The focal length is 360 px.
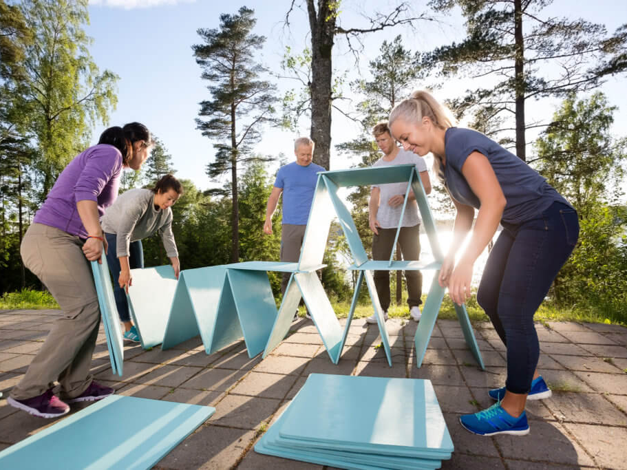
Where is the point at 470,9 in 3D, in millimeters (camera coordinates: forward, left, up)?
(9870, -4270, 6143)

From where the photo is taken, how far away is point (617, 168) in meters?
14.0

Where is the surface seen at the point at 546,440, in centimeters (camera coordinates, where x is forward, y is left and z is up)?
(181, -116, -103)

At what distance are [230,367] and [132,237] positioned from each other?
5.42ft

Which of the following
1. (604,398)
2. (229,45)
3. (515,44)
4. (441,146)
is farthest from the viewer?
(229,45)

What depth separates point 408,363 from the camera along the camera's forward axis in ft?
9.53

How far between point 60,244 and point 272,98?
16.3 m

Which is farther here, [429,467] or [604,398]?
[604,398]

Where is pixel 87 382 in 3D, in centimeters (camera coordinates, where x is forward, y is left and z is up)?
(233, 146, -96)

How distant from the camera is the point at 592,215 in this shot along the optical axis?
938cm

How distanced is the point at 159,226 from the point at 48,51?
16306 millimetres

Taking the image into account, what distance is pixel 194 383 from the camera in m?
2.60

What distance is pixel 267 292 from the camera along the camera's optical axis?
360 centimetres

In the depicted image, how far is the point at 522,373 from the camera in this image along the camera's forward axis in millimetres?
1833

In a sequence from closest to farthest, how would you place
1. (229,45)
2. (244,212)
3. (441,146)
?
(441,146), (229,45), (244,212)

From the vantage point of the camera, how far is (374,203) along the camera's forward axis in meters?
4.25

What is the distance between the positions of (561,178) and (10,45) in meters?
18.0

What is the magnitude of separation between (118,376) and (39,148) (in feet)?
53.9

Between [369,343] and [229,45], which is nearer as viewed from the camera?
[369,343]

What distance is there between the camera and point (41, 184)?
59.2 ft

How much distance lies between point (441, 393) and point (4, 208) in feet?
93.8

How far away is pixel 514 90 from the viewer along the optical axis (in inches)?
393

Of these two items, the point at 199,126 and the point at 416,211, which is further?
the point at 199,126
